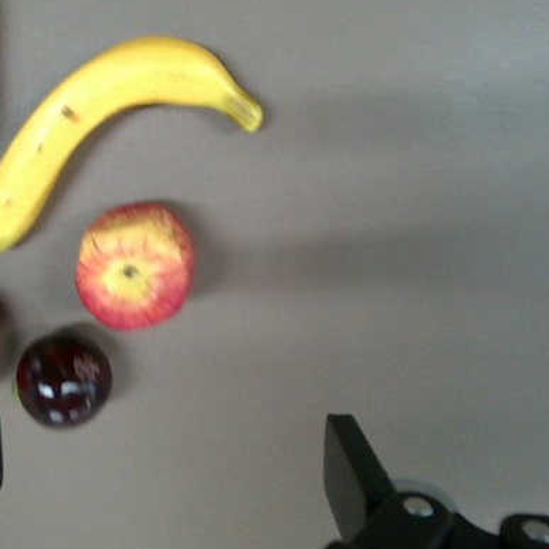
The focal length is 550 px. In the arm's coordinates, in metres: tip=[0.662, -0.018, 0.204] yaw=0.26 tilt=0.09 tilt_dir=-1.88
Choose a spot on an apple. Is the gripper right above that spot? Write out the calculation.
Apple: at (134, 264)
Spot straight below the gripper: (197, 278)
Gap right in the image ≈ -0.032 m
Gap up in the image ≈ 0.023 m
Image right, in the arm's axes = (cos(yaw), sin(yaw)) = (cos(0.26), sin(0.26)) = (0.966, 0.257)
Image up, in the arm's axes = (-sin(yaw), cos(yaw)) = (-0.257, 0.966)
Move = gap right × image right + gap up × image up = -0.032 × (0.966, 0.257) + 0.023 × (-0.257, 0.966) = (-0.037, 0.014) m
Target = tip + move = (0.662, -0.018) + (-0.037, 0.014) = (0.625, -0.004) m
Distance to move = √((-0.037)² + 0.014²) = 0.040 m
Lined up (within 0.02 m)? 0.040 ≥ 0.02, so no
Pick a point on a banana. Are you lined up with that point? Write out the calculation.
Banana: at (151, 70)
Spot straight below the gripper: (197, 278)
Gap right in the image ≈ -0.022 m
Gap up in the image ≈ 0.129 m
Image right, in the arm's axes = (cos(yaw), sin(yaw)) = (cos(0.26), sin(0.26)) = (0.966, 0.257)
Image up, in the arm's axes = (-sin(yaw), cos(yaw)) = (-0.257, 0.966)
Move = gap right × image right + gap up × image up = -0.022 × (0.966, 0.257) + 0.129 × (-0.257, 0.966) = (-0.054, 0.119) m
Target = tip + move = (0.662, -0.018) + (-0.054, 0.119) = (0.608, 0.101) m
Distance to move = √((-0.054)² + 0.119²) = 0.131 m
Lined up (within 0.02 m)? 0.131 ≥ 0.02, so no
